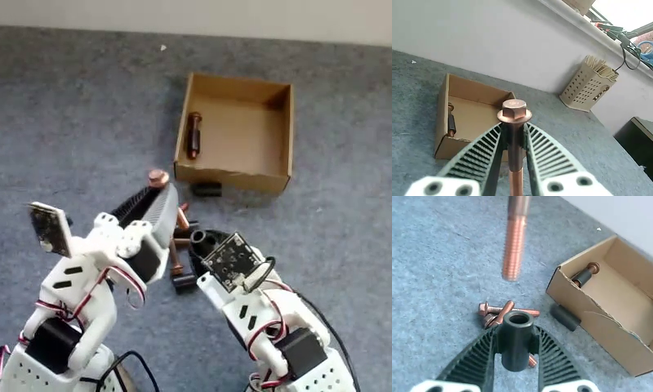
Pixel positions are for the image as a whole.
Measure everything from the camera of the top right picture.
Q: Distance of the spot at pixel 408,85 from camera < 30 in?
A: Yes.
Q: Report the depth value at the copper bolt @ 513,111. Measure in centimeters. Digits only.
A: 10.2
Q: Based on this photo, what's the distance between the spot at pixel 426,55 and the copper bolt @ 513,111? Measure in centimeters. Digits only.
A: 43.0
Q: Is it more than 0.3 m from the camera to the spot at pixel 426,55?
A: Yes.
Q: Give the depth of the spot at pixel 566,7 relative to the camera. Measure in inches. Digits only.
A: 19.8
